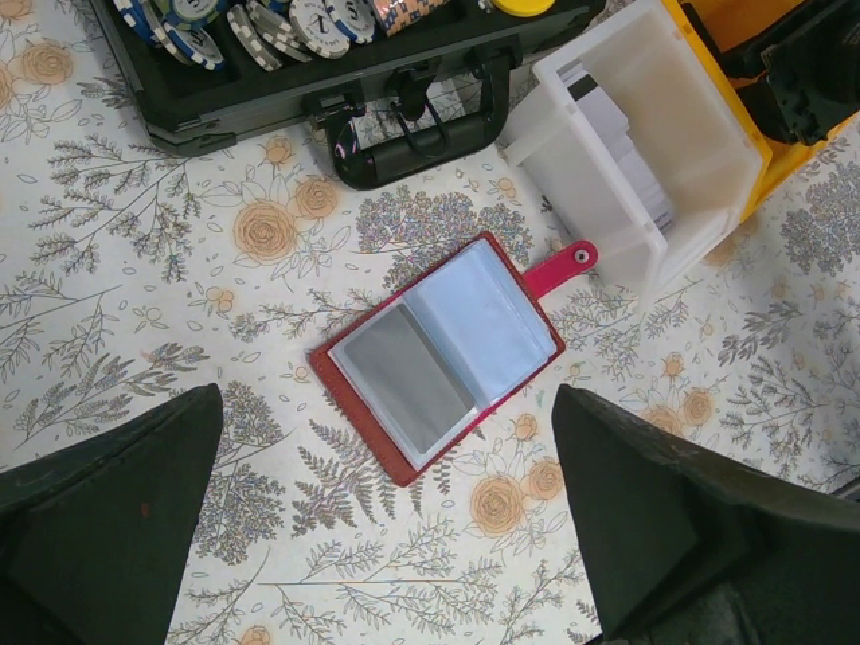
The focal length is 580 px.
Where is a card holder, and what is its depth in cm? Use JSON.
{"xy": [430, 362], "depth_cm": 38.1}
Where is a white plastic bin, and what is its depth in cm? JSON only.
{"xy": [632, 53], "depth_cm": 41.1}
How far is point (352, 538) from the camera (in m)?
0.360
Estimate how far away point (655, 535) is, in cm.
9.3
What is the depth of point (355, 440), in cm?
36.8
